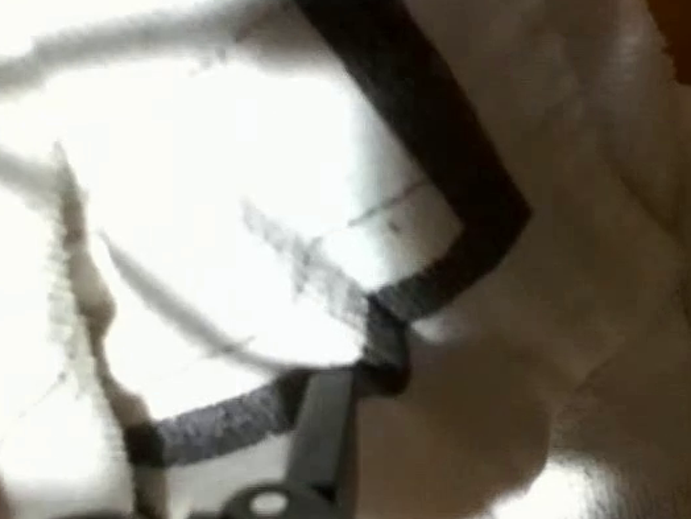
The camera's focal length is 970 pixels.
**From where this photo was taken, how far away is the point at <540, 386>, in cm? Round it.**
Estimated at 17 cm.

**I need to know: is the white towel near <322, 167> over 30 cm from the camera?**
No

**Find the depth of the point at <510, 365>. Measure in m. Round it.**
Roughly 0.17 m.

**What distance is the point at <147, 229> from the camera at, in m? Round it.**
Maybe 0.16 m.

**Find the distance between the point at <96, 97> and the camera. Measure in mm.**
About 152 mm.

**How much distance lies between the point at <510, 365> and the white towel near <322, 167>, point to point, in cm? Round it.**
That's roughly 5 cm.

